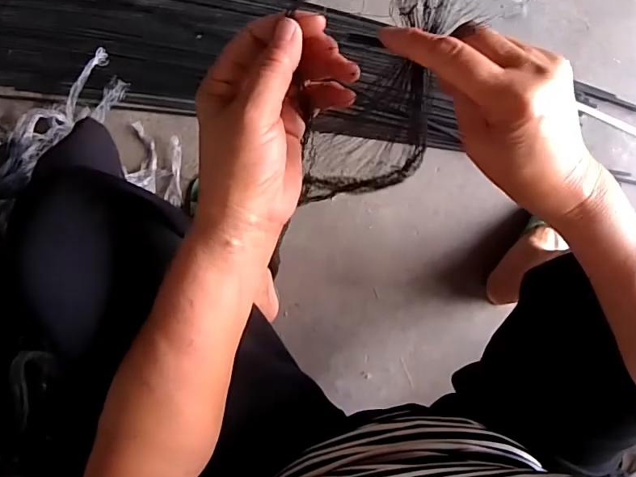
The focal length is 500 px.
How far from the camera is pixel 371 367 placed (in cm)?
74.8

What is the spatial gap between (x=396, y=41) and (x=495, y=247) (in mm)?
587

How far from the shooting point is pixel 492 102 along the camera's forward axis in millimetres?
225

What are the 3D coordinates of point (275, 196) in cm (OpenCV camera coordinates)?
(-2.3, -2.3, 27.5)

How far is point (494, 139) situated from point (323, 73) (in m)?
0.10

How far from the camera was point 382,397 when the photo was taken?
2.450ft

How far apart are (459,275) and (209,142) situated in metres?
0.58

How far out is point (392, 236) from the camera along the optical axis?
744 mm

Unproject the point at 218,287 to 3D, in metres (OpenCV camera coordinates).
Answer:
(-0.056, 0.028, 0.278)

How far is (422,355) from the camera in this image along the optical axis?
757 millimetres

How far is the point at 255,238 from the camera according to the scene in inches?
10.96

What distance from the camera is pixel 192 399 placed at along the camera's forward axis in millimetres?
294

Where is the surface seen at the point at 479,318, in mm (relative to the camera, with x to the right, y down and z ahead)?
(256, 133, 763)

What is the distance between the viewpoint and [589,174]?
0.25m

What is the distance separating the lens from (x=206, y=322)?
0.28 metres

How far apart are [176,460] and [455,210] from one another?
0.61 metres
